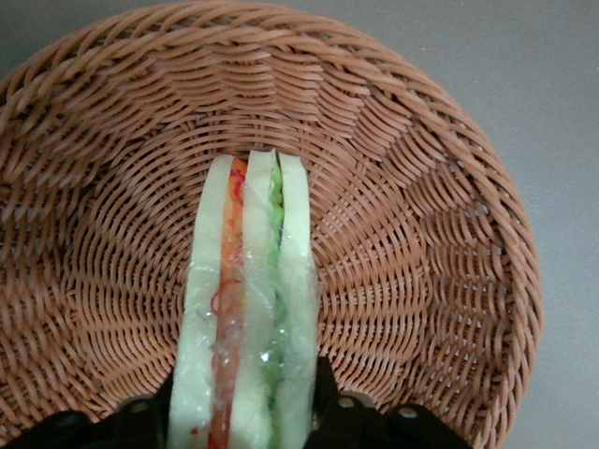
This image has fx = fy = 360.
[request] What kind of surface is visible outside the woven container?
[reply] A plain grey surface is visible outside the container.
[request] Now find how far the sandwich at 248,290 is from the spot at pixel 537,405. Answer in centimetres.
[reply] 23.1 centimetres.
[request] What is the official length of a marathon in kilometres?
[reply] A marathon is officially 42.195 kilometres long.
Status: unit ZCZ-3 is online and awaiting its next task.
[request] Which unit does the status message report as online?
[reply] The status message reports that unit ZCZ-3 is online.
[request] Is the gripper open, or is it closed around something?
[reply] The gripper appears to be closed around the item between its jaws.
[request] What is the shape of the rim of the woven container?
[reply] Round and curved.
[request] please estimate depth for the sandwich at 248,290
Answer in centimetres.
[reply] 13.8 centimetres.
